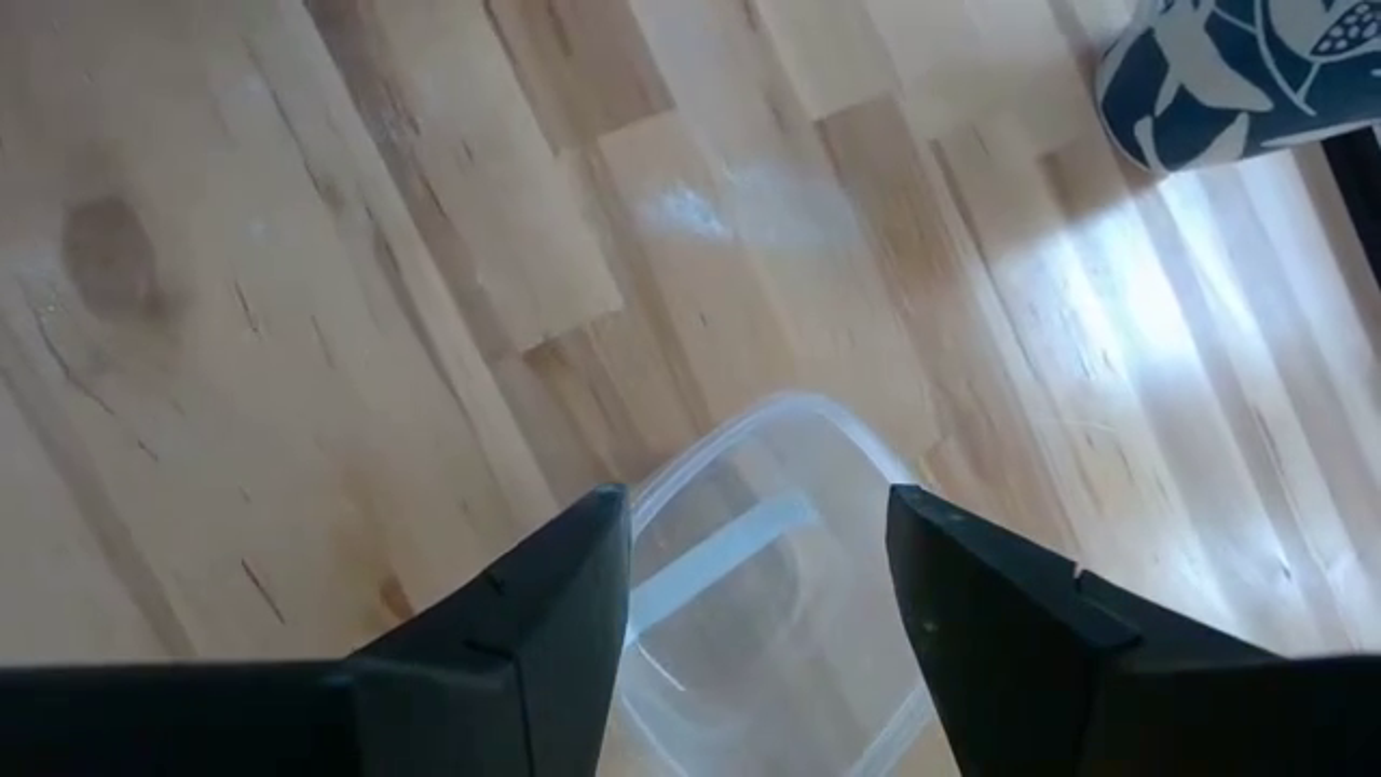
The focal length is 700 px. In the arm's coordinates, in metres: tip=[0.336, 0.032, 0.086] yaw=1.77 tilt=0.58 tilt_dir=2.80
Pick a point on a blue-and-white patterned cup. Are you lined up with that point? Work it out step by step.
Blue-and-white patterned cup: pixel (1239, 78)
Going straight down, the gripper lands at: (625, 497)
Gap right in the image: about 0.200 m
Gap up in the image: about 0.140 m
Image right, in the arm's axes = (cos(yaw), sin(yaw)) = (cos(1.77), sin(1.77)) = (-0.198, 0.980)
Image up, in the arm's axes = (-sin(yaw), cos(yaw)) = (-0.980, -0.198)
Move = gap right * image right + gap up * image up = 0.200 * (-0.198, 0.980) + 0.140 * (-0.980, -0.198) = (-0.177, 0.168) m
Goal = tip + move = (0.336, 0.032) + (-0.177, 0.168) = (0.159, 0.200) m
Length of the move = sqrt((-0.177)^2 + 0.168^2) = 0.244 m
Lined up (within 0.02 m)? 0.244 >= 0.02, so no
